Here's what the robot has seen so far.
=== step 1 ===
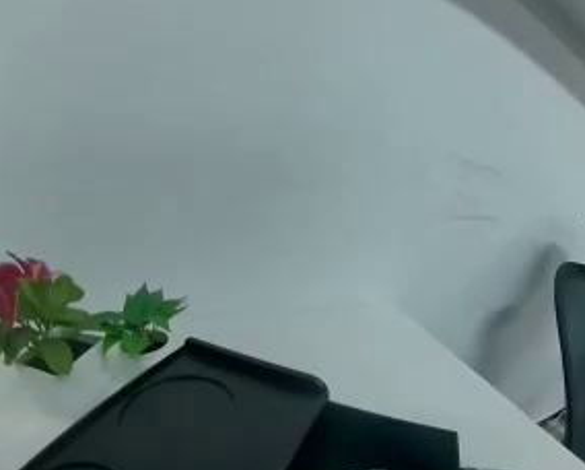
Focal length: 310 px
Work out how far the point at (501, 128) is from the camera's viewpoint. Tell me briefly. 536 mm from the camera.
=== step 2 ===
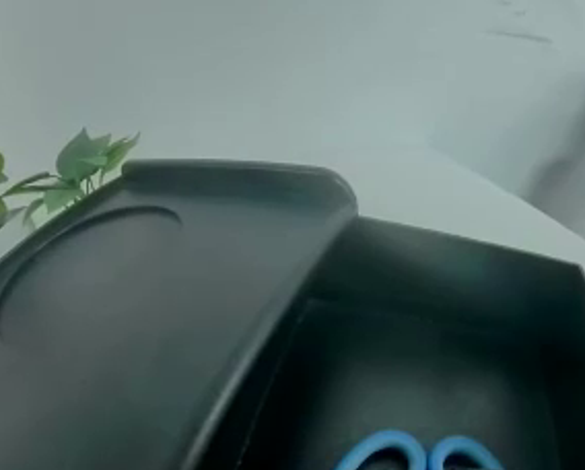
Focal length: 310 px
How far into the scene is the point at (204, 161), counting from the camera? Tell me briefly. About 166 mm.
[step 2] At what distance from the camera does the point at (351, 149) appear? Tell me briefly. It's 440 mm away.
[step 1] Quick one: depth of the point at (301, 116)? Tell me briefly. The camera is 458 mm from the point at (301, 116).
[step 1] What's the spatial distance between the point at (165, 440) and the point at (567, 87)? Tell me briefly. It's about 935 mm.
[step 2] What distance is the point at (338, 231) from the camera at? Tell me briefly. 119 mm, roughly.
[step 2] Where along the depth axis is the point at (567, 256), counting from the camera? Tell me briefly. About 200 mm.
